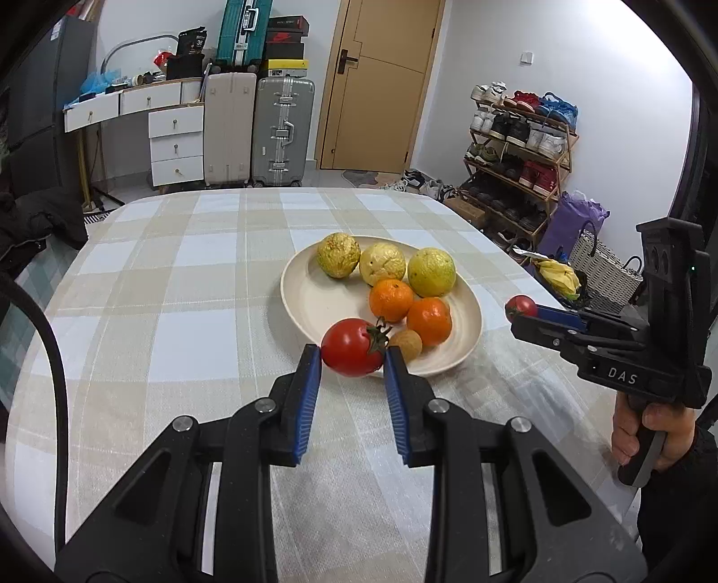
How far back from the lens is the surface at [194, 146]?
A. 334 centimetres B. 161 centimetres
B.

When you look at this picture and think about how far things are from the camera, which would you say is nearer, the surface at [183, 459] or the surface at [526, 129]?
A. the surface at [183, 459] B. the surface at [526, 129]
A.

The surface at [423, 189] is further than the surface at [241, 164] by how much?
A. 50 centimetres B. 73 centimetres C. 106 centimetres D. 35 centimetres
C.

